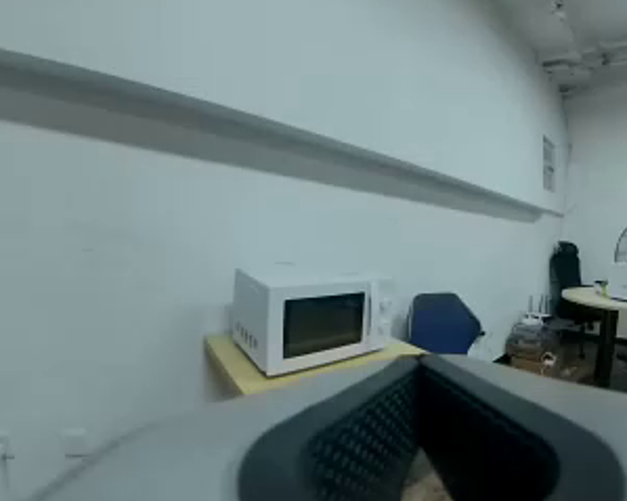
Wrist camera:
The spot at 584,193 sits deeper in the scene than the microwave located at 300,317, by 6 ft.
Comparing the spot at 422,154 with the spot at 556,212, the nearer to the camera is the spot at 422,154.
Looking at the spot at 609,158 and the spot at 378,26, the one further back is the spot at 609,158.
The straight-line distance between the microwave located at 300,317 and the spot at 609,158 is 13 ft.
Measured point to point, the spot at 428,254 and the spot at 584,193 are 9 ft apart.
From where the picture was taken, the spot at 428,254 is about 6 ft away.
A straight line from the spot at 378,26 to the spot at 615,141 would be 11 ft long.
